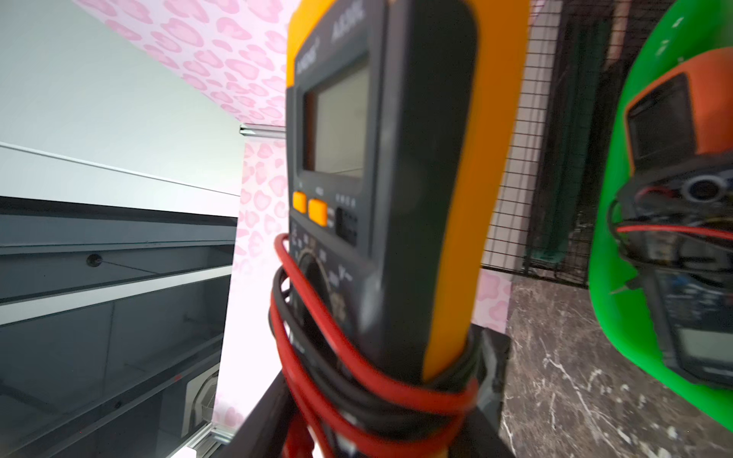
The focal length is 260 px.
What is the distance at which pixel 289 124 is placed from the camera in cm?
8.8

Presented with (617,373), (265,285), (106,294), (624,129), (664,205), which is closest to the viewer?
(664,205)

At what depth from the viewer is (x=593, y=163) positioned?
0.976 ft

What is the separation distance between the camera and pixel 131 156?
4.957ft

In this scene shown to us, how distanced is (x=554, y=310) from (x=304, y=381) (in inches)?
22.86

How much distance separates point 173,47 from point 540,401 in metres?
1.00

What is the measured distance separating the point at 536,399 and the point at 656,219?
527 millimetres

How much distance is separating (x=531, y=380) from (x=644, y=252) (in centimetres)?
51.7

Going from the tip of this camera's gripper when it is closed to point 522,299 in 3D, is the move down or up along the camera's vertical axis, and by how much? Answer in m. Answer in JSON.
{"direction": "down", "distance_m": 0.110}

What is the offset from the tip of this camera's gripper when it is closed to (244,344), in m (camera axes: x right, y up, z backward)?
(-0.431, -0.338, -0.838)

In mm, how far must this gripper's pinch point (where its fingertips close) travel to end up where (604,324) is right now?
256

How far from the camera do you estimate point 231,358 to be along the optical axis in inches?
37.11

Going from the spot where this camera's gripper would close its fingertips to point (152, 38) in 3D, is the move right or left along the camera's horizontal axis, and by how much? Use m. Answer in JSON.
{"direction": "left", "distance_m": 0.430}

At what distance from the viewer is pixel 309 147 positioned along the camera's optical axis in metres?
0.08

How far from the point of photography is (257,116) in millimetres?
834

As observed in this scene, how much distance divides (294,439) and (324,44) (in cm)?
8.9

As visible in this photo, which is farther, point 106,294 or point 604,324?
point 106,294

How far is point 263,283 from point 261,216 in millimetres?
224

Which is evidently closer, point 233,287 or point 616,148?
point 616,148

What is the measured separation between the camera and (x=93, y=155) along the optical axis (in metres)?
1.35

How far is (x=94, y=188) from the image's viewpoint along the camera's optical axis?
1.40m

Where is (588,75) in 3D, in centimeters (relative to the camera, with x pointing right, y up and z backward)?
(26.2, 16.7, -29.8)

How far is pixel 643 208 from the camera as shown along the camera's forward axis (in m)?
0.14

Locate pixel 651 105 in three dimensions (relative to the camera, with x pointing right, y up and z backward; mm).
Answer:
(214, 86, -190)

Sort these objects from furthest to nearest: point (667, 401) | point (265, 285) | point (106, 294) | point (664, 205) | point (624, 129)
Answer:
point (106, 294), point (265, 285), point (667, 401), point (624, 129), point (664, 205)

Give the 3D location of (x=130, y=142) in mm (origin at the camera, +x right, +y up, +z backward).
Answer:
(-1348, 473, -1483)

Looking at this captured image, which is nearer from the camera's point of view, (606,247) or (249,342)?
(606,247)
